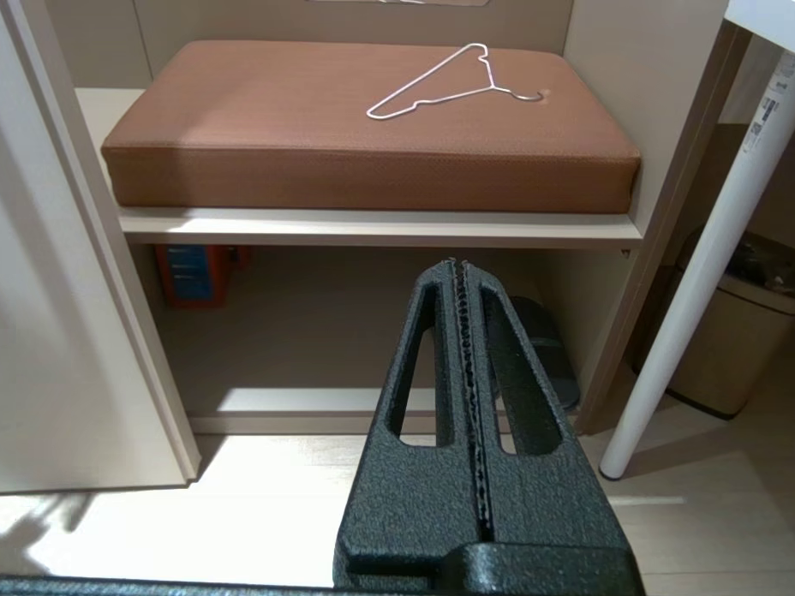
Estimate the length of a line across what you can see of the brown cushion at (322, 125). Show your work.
Real size ≈ 66.4 cm
Edge pixels: (119, 122), (620, 130)
Size in the image = √((620 − 119)² + (130 − 122)²) = 501 px
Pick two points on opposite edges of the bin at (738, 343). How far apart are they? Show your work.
Real size ≈ 32.2 cm
Edge pixels: (705, 411), (787, 247)
Size in the image = √((787 − 705)² + (411 − 247)²) = 183 px
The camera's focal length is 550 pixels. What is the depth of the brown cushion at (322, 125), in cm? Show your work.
Distance from the camera = focal length × real size / size in the image = 550 × 66.4 / 501 = 72.9 cm
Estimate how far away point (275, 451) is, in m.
0.93
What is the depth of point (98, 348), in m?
0.68
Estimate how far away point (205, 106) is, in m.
0.75
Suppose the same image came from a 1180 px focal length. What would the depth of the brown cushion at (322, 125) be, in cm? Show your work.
Distance from the camera = focal length × real size / size in the image = 1180 × 66.4 / 501 = 156.4 cm
